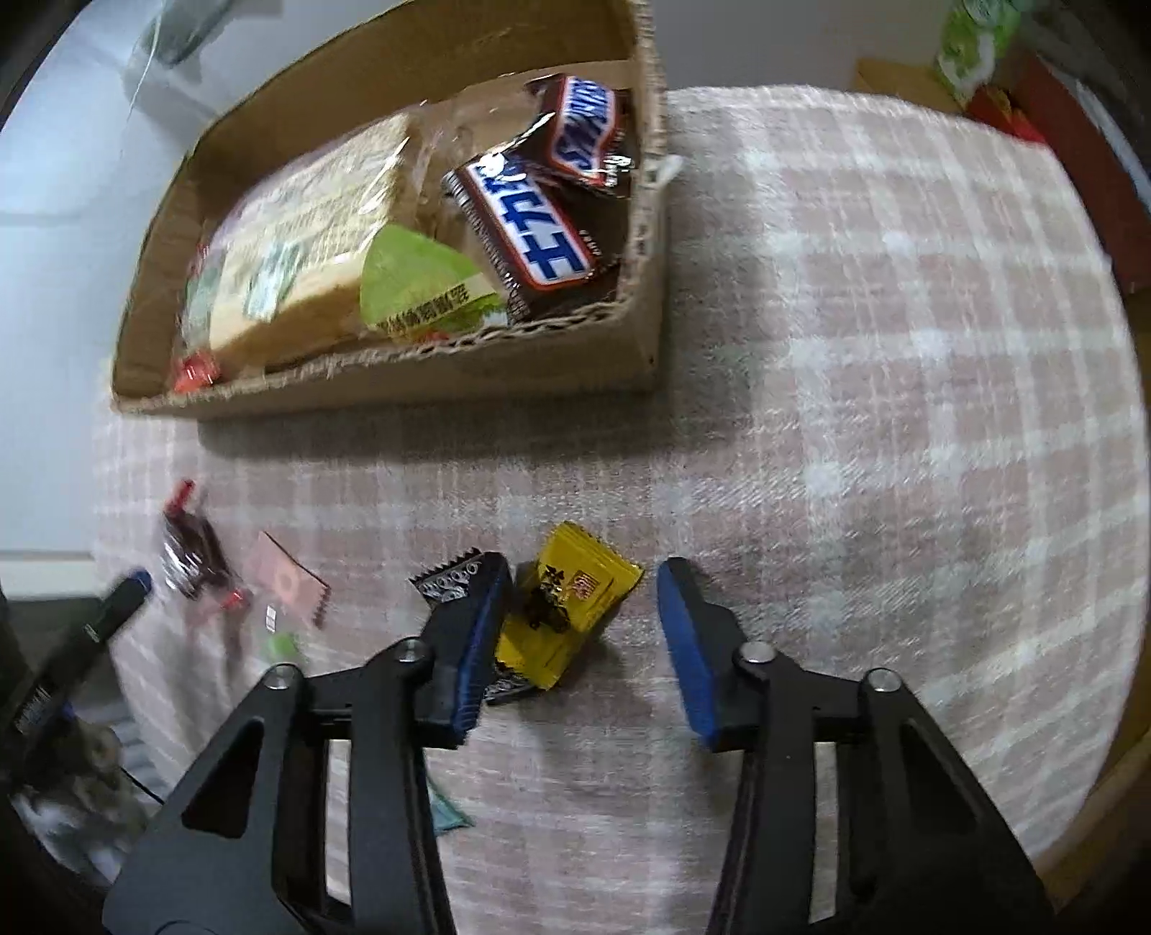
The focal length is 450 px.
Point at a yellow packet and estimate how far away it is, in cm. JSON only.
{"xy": [581, 579], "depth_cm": 12.3}
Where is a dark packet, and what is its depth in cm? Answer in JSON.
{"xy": [553, 242], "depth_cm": 11.2}
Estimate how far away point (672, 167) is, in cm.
6.8
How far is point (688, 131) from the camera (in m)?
0.134
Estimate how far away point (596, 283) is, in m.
0.114
